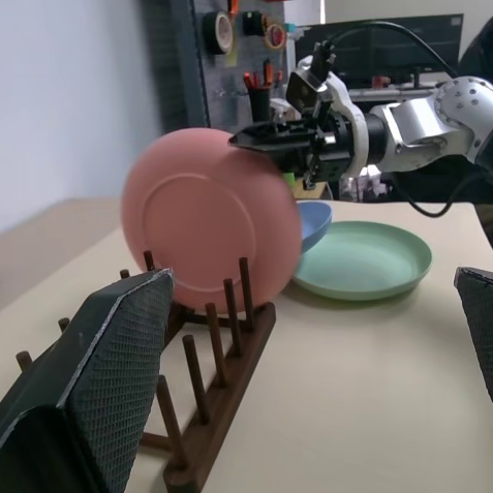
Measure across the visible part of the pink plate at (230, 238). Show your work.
Real size ≈ 17.4 cm
Edges: (143, 155), (282, 287)
Apparent size = √((282 - 143)² + (287 - 155)²) = 192 px
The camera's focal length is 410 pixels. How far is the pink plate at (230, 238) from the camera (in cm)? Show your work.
Depth = focal length · real size / apparent size = 410 · 17.4 / 192 = 37.2 cm
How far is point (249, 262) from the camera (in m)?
0.37
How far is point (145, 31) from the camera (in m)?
1.06
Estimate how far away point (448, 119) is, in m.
0.37
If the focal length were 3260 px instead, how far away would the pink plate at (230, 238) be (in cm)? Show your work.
Depth = focal length · real size / apparent size = 3260 · 17.4 / 192 = 295.4 cm
